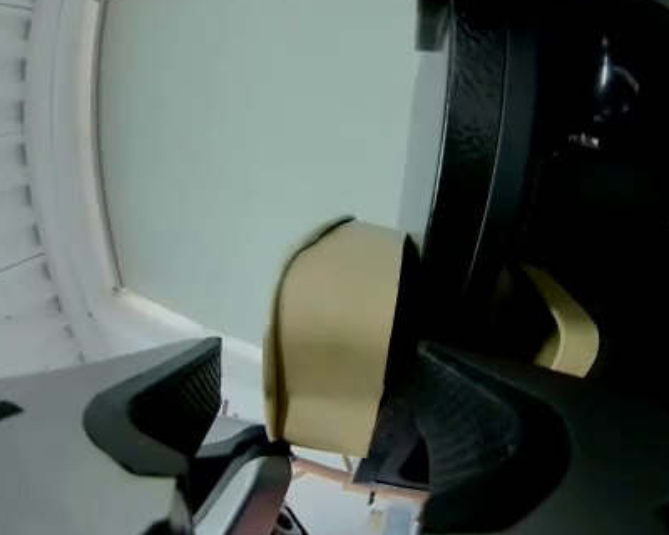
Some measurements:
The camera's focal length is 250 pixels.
Operator: Are the camera and pixel (512, 188) separated by more than 45 mm?
Robot: yes
Operator: Determine whether pixel (459, 159) is located at a distance greater than 50 mm from the camera.
Robot: yes
Operator: Which is the closer of the two, pixel (517, 149) or pixel (236, 89)? Tell me briefly.
Robot: Pixel (517, 149).
Operator: Looking at this photo, what's the depth of pixel (348, 121)? Tell me briefly.
Robot: It's 675 mm away.
Operator: How far from the camera would you say pixel (126, 147) is? Tell me briefly.
Robot: Somewhere near 879 mm.
Operator: Please tell me the depth of pixel (245, 400) as seen from the camera. Tell me briefly.
Robot: 1028 mm from the camera.
